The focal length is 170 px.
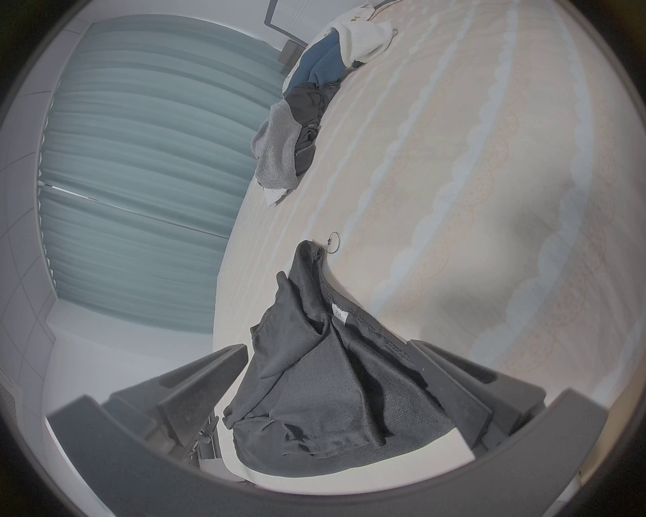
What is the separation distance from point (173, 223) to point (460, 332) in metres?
1.892

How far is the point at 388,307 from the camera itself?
0.123 meters

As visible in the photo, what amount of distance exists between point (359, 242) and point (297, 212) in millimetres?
160

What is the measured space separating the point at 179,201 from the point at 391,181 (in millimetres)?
1718

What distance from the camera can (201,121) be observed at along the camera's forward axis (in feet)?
3.056

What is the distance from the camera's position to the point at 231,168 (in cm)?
124.5

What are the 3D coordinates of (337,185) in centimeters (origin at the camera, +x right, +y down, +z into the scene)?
(2.0, -9.4, 21.3)

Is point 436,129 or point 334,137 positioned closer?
point 436,129

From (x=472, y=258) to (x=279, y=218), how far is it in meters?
0.338

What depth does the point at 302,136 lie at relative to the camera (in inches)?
11.90

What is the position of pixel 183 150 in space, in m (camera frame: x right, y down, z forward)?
(-1.094, -0.850, 0.994)

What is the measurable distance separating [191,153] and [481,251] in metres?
1.695

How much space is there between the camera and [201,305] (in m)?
1.827

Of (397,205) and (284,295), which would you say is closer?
(397,205)

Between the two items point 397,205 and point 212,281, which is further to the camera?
point 212,281

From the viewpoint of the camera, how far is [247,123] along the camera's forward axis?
1.090m

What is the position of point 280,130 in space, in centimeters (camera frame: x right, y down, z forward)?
(-8.1, -24.4, 28.0)

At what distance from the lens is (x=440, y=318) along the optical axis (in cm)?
8.9

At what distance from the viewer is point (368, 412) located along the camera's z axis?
9.2cm

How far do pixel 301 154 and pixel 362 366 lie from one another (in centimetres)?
33.1

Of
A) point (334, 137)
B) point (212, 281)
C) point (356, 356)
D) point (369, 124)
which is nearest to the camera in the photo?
point (356, 356)

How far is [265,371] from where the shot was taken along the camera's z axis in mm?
219

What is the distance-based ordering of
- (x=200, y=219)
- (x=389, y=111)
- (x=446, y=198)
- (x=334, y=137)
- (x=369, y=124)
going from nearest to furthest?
(x=446, y=198)
(x=389, y=111)
(x=369, y=124)
(x=334, y=137)
(x=200, y=219)
